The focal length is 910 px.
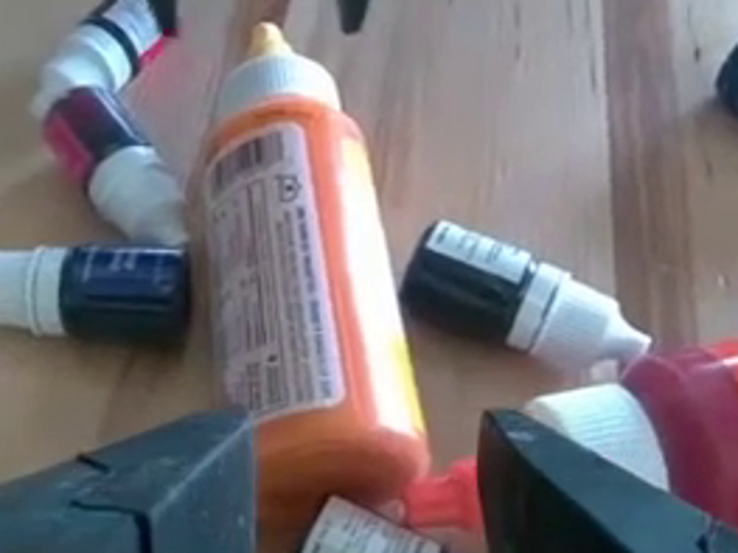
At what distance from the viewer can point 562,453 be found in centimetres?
9.3

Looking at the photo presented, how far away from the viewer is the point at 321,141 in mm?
174

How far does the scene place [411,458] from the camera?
145 millimetres

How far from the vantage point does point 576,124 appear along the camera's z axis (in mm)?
234

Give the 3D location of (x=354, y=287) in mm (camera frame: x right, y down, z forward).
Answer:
(-3, 2, 155)

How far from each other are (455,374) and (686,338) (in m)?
0.049

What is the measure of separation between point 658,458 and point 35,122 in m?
0.162

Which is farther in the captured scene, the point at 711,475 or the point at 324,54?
the point at 324,54

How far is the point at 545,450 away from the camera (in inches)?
3.67

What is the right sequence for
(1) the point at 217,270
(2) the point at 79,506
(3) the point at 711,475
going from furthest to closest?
(1) the point at 217,270 → (3) the point at 711,475 → (2) the point at 79,506

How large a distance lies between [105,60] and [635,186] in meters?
0.129

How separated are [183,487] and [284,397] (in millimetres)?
69

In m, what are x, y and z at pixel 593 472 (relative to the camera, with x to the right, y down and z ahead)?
(0.021, 0.018, 0.087)

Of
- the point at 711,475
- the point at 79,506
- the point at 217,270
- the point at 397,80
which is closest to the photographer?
the point at 79,506

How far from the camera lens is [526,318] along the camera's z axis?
0.178 metres

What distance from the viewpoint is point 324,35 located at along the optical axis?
250 mm

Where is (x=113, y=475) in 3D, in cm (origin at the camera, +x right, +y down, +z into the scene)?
(-2.2, 1.7, 7.8)

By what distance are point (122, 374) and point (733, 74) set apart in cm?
16.7

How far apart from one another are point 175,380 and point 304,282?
0.130 feet

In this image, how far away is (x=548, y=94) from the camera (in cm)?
24.1

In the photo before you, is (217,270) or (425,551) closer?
(425,551)

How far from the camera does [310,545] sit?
0.472 ft

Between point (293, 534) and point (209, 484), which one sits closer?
point (209, 484)
